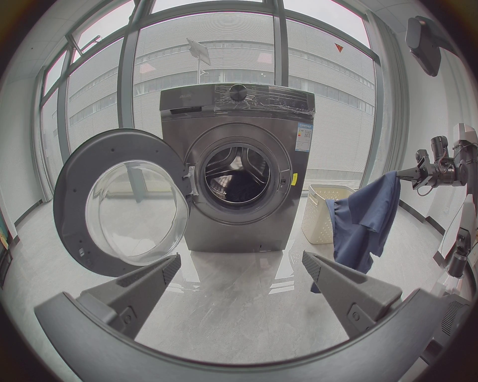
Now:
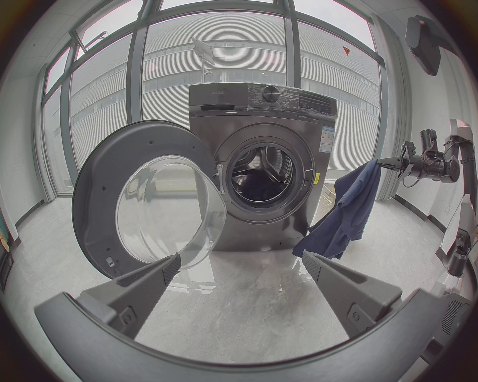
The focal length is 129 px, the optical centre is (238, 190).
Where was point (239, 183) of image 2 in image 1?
[223, 184]
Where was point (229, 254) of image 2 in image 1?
[210, 254]
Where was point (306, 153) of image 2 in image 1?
[281, 152]
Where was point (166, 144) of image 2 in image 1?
[128, 150]
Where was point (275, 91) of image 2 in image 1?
[243, 89]
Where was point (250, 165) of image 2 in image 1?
[232, 165]
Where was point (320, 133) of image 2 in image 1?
[295, 130]
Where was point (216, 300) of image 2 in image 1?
[192, 299]
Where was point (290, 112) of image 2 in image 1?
[260, 110]
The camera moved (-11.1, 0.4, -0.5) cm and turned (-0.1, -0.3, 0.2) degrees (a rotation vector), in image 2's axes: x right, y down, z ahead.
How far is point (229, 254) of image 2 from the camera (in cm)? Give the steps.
Match in image 1: (210, 254)
Lens distortion: too large to triangulate
Depth by eye ≈ 71.9 cm
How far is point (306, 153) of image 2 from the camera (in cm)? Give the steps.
Match in image 1: (281, 152)
Lens distortion: too large to triangulate
Depth by eye ≈ 48.4 cm
